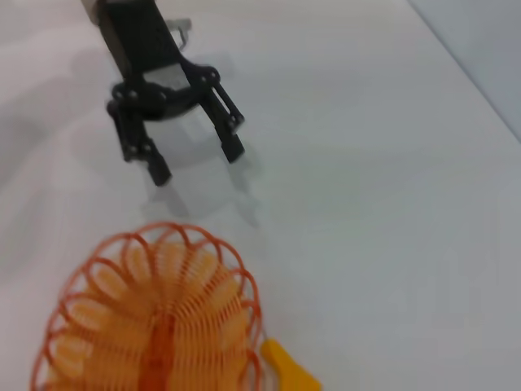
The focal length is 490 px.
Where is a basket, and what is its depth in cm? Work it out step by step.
Pixel: (151, 313)
Edges: (57, 306), (259, 306)
Size in pixels = 259 - 57 = 202 px
Real size ~ 14.2 cm
Depth = focal length * real size / size in pixels = 490 * 14.2 / 202 = 34.4 cm
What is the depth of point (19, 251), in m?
0.37
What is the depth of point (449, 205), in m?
0.47
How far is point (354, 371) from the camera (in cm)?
34.6
